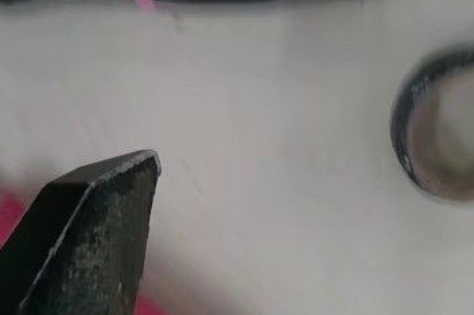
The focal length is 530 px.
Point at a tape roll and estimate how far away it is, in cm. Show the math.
Location: (416, 120)
Endpoints: (471, 46), (471, 199)
Size in the image = 199 - 46 = 153 px
Real size ≈ 4.1 cm
Depth = focal length * real size / size in the image = 530 * 4.1 / 153 = 14.2 cm
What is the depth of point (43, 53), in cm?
13.0
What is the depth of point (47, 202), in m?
0.068
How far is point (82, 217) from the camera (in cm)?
6.7
